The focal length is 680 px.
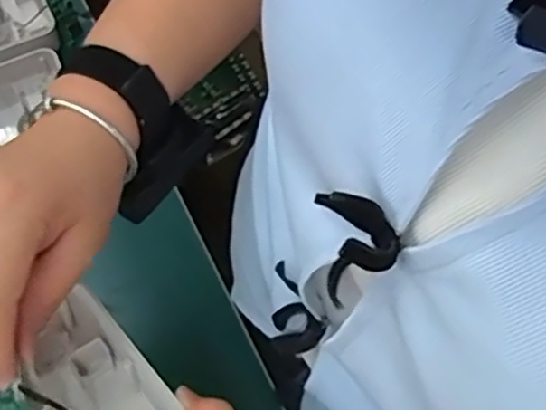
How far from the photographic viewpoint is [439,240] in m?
0.221

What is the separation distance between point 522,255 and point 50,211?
19.1 cm

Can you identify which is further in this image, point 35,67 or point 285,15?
point 35,67

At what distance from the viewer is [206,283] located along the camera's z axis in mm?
730

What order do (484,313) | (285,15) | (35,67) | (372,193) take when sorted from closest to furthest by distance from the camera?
(484,313) → (372,193) → (285,15) → (35,67)

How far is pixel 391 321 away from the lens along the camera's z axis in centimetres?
25.7

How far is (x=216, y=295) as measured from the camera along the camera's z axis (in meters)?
0.735

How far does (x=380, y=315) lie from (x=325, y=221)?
0.133 feet

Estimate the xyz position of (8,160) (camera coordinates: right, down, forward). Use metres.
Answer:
(-0.124, -0.021, 0.307)

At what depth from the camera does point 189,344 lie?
721mm

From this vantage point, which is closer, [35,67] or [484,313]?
[484,313]

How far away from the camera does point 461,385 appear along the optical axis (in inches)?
9.46

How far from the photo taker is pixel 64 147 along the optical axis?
311 mm

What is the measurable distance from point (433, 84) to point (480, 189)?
3.6 centimetres

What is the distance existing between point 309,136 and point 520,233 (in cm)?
9.7

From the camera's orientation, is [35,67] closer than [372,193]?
No

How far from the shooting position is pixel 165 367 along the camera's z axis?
70.3 cm

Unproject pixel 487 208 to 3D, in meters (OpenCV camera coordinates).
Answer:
(0.065, 0.000, 0.219)

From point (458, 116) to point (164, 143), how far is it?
0.206 m

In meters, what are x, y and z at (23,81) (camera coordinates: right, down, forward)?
(-0.257, -0.126, 0.669)

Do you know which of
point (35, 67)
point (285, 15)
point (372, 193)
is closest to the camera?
point (372, 193)

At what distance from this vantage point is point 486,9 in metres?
0.202
